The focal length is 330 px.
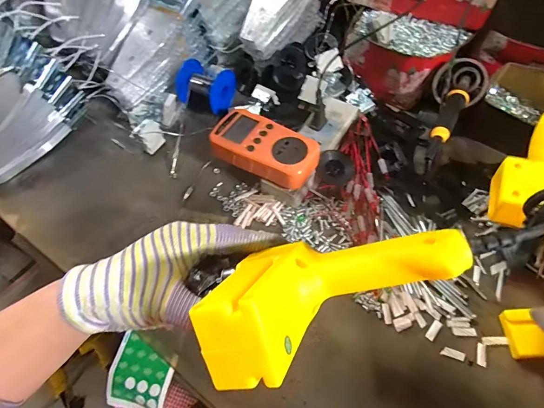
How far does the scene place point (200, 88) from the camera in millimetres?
494

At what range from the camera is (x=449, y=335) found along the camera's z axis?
33.2 centimetres

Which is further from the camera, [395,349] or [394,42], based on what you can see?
[394,42]

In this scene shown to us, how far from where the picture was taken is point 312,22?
1.771ft

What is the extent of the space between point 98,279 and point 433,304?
1.042 ft

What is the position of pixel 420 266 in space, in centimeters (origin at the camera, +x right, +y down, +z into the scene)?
(8.9, 3.8, 19.8)

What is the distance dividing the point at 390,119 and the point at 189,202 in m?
0.318

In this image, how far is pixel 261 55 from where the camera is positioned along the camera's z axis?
0.519 m

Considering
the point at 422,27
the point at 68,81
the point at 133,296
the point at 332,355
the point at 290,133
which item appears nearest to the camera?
the point at 133,296

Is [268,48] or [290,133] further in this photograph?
[268,48]

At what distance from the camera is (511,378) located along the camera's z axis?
31.1cm

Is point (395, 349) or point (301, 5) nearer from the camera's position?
point (395, 349)

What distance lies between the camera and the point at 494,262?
362 mm

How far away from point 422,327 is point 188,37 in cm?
50.0

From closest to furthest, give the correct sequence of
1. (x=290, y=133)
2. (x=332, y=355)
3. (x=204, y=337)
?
(x=204, y=337) → (x=332, y=355) → (x=290, y=133)

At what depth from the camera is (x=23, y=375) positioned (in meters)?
0.245

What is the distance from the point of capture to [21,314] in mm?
242

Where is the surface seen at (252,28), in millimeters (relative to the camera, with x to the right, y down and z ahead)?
(-30, -270, 504)

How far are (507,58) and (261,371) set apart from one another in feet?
1.817

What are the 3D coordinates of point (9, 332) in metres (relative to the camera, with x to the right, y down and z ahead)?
(-0.188, 0.091, 0.235)

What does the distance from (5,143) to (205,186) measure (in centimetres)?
25.4

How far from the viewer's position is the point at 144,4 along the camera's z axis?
486mm

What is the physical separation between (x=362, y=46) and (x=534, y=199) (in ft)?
1.127
